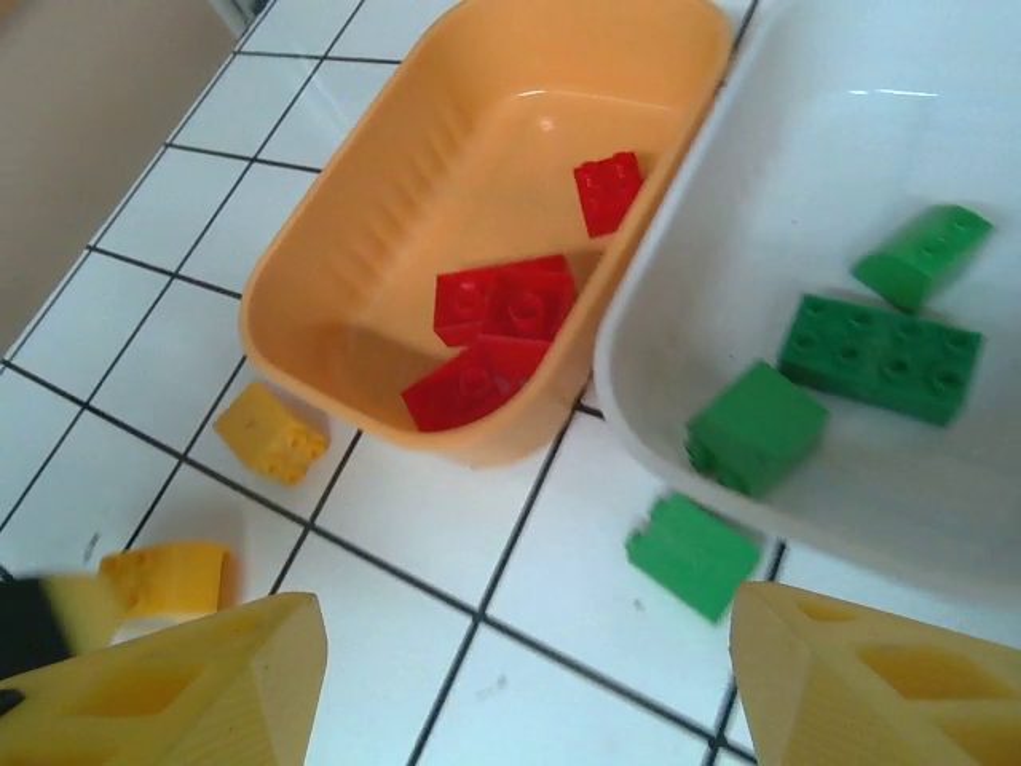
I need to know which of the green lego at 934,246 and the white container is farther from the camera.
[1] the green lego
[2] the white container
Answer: 2
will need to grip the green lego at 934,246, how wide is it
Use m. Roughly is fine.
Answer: 0.03 m.
